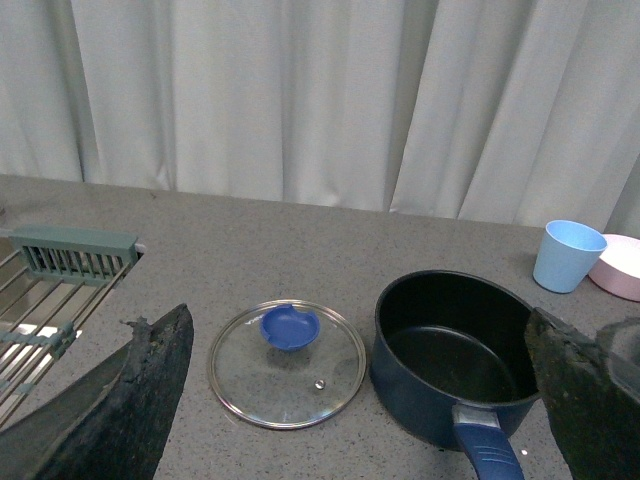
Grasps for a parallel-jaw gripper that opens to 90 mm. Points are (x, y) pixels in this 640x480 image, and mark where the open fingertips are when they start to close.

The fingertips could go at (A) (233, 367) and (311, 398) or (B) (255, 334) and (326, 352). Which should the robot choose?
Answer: B

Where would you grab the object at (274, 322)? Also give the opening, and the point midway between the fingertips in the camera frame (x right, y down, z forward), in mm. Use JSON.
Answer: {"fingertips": [[251, 345], [327, 346]], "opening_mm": 80, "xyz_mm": [-31, 104, 418]}

